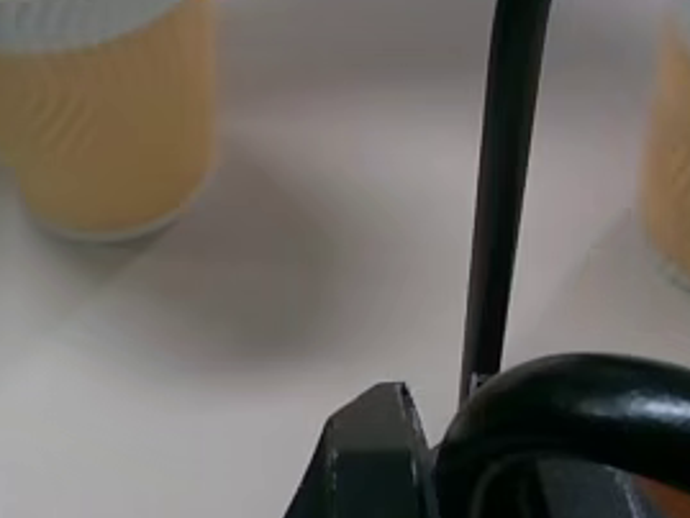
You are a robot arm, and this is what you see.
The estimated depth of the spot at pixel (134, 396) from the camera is 23.1 cm.
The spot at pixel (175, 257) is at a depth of 25.7 cm.
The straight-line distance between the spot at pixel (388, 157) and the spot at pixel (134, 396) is 9.6 cm.
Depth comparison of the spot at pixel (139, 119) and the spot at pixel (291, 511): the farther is the spot at pixel (139, 119).
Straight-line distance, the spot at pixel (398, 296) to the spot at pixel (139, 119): 7.5 cm.
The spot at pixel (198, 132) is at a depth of 25.2 cm.
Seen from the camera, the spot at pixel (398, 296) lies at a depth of 24.9 cm.
